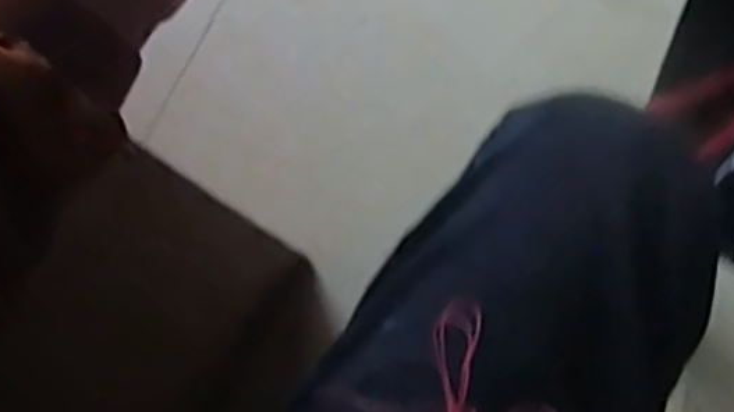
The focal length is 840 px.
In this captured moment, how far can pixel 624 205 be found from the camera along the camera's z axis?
278mm

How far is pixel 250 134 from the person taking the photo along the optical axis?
0.787m

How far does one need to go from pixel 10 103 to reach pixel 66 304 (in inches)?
6.20

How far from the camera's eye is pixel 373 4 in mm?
773

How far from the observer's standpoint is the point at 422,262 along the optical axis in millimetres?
303

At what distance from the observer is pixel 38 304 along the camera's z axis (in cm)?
42.7

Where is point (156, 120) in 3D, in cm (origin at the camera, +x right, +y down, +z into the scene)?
(-18.1, -7.6, 78.6)

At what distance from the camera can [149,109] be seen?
2.591ft

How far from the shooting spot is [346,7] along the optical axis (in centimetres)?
77.7

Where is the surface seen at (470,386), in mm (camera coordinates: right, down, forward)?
(33, 57, 263)

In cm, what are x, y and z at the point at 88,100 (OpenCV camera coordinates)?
(-9.9, -3.8, 32.9)

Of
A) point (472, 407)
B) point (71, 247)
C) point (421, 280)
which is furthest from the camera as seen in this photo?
point (71, 247)

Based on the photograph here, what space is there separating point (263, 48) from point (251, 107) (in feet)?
0.182

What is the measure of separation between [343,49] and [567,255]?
53.3 cm

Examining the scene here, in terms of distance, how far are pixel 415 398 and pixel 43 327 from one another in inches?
9.23

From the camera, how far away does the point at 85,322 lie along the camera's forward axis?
0.465 metres

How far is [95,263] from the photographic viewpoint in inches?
17.85

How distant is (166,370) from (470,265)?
1.009ft

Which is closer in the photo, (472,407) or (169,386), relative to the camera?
(472,407)

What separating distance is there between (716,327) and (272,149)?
0.420m

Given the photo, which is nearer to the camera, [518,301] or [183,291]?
[518,301]

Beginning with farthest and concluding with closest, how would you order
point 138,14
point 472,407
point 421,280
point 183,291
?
point 183,291 > point 138,14 > point 421,280 > point 472,407

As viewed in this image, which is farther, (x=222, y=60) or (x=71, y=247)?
(x=222, y=60)
